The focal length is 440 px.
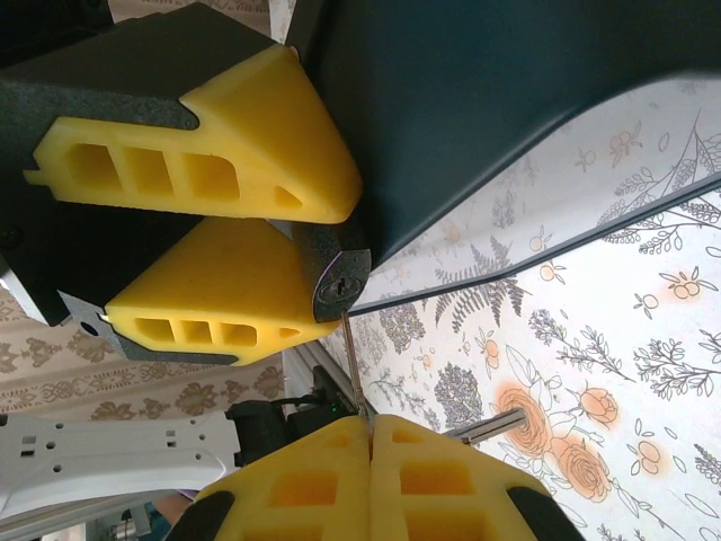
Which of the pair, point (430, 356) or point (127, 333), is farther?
point (430, 356)

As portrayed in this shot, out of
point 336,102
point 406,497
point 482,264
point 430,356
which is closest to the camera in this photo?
point 406,497

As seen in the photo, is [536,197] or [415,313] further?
[415,313]

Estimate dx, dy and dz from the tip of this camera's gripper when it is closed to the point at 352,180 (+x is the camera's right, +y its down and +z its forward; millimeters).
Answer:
(-4, -56, 5)

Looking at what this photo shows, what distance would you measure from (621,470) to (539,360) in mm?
60

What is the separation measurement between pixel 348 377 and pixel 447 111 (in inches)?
18.58

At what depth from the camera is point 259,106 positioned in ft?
0.277

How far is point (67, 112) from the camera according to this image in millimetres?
77

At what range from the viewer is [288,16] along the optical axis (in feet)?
1.689

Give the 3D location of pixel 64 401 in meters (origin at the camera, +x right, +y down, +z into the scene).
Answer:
(-0.471, 0.207, 0.685)

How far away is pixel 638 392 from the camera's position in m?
0.182

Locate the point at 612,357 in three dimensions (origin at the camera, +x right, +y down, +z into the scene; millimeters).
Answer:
(109, 38, 192)

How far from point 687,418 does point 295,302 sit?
0.513 feet

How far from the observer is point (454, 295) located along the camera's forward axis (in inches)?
11.55

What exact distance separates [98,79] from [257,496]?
7.5cm

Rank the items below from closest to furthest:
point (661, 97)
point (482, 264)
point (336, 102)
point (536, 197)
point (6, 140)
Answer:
point (6, 140) → point (336, 102) → point (661, 97) → point (536, 197) → point (482, 264)

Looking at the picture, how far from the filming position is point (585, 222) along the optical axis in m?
0.194

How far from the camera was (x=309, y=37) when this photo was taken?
0.341 feet

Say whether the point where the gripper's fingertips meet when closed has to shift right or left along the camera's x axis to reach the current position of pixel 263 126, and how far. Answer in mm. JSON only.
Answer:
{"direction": "left", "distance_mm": 20}

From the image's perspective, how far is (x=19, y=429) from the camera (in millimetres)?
327

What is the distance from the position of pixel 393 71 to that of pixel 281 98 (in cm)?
2.4

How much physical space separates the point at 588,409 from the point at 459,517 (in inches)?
6.98

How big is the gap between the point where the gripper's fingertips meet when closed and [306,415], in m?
0.432

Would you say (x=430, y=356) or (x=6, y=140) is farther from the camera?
(x=430, y=356)

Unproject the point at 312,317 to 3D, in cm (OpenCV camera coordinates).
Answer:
(-1.4, 1.3, 11.8)

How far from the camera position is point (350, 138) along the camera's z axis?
0.103 m

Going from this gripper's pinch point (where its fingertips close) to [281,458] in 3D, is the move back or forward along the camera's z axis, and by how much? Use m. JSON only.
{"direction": "back", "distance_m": 0.020}
